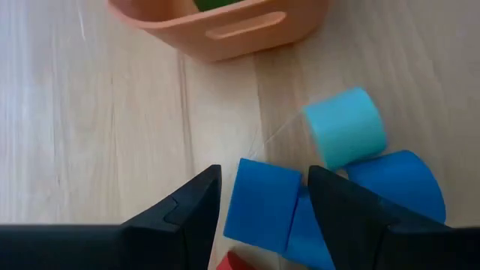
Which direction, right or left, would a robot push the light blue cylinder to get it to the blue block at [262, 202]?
left
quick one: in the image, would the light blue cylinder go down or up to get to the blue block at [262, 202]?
down
